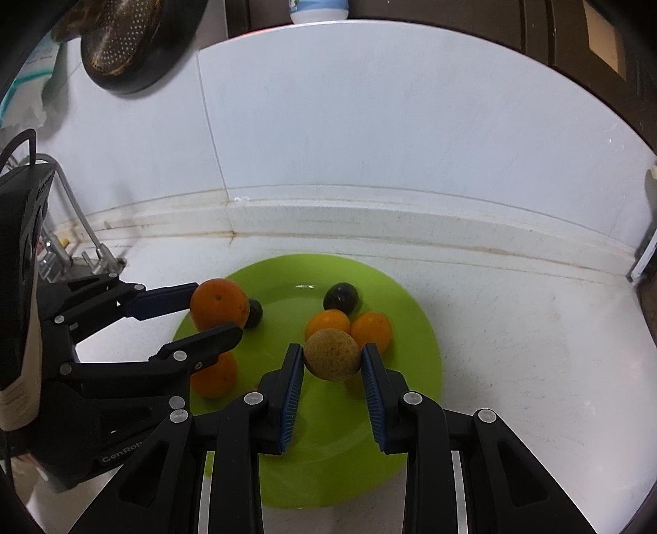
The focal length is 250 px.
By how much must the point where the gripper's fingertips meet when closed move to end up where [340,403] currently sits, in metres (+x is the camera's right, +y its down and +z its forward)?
(0.005, 0.049, 0.035)

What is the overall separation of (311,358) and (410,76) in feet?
0.787

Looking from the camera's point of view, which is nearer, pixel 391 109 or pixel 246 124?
pixel 391 109

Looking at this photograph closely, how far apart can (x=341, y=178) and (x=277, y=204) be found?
3.16 inches

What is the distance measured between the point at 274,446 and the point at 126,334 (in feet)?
0.858

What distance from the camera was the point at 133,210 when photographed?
31.5cm

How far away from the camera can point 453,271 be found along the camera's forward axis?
0.253m

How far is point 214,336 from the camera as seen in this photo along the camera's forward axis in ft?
0.412

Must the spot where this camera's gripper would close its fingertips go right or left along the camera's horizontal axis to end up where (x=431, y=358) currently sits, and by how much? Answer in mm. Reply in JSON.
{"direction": "right", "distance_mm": 71}

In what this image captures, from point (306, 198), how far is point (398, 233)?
112 millimetres

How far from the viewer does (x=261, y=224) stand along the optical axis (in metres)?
0.300

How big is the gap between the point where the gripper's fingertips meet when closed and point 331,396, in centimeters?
6.0

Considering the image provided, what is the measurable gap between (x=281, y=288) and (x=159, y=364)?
0.492 ft

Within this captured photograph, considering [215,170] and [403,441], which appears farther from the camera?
[215,170]

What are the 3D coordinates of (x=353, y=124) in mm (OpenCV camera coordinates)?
(21, -153, 210)

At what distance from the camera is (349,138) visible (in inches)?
8.74

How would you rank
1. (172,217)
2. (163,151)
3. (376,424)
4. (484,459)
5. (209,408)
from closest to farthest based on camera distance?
(484,459) < (376,424) < (209,408) < (163,151) < (172,217)

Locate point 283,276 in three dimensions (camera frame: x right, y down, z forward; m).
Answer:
(-0.046, -0.005, 0.238)

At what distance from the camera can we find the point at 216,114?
0.685ft

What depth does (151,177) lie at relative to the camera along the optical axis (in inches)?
10.75

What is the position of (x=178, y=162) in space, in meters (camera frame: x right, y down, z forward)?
(-0.198, -0.155, 0.256)

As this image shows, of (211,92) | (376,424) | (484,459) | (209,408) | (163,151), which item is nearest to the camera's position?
(484,459)

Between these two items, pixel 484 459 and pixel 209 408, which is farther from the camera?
pixel 209 408

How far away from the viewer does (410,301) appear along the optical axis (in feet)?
0.667

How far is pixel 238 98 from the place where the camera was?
0.642ft

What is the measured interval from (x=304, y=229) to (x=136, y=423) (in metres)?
0.265

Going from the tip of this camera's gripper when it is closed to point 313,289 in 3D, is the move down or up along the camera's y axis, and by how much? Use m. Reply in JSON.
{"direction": "up", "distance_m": 0.030}
